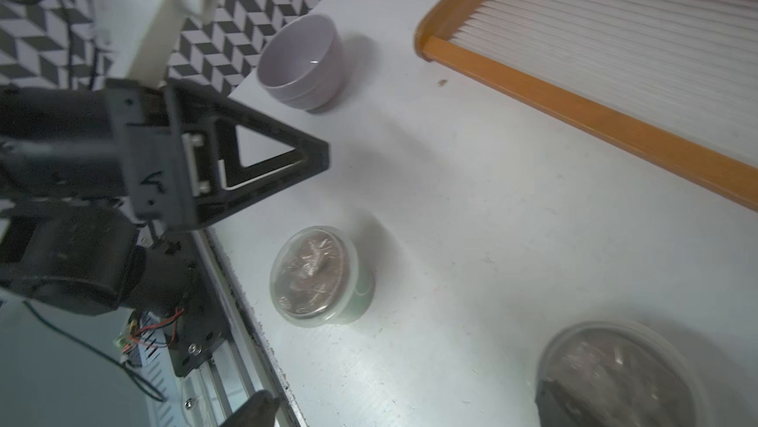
how far left right up down to get on the lilac bowl at (301, 61) -> left 12.7 centimeters, up 10.1 centimeters
How far does the hand need to go straight ahead to be even with the green-sided seed container at (315, 274)? -> ~13.6 centimeters
How far past the fingertips, in the pointing direction, is the lilac bowl at (301, 61)? -> ~40.7 centimeters
